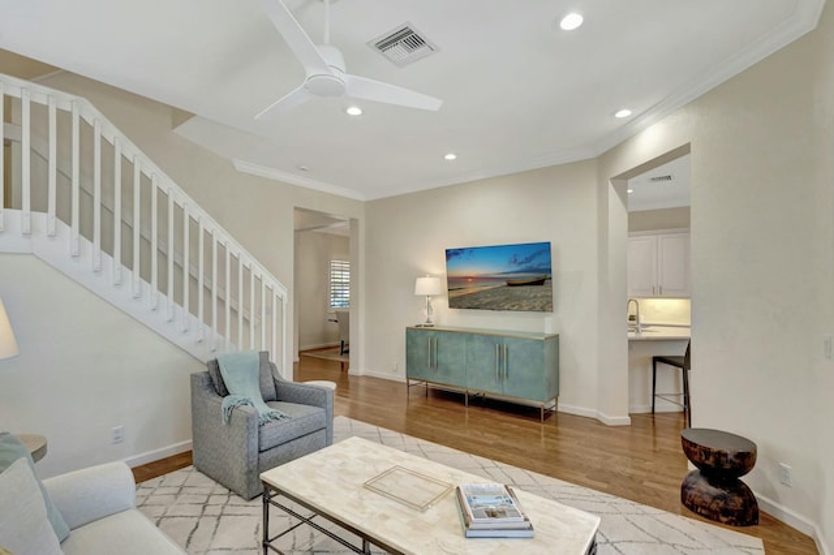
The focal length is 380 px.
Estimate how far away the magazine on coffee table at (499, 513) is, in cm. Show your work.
Edges: (461, 518), (529, 518)
Real size ≈ 26.6 cm
Size in the image = 529 − 461 = 68 px
Depth = focal length × real size / size in the image = 380 × 26.6 / 68 = 148.6 cm
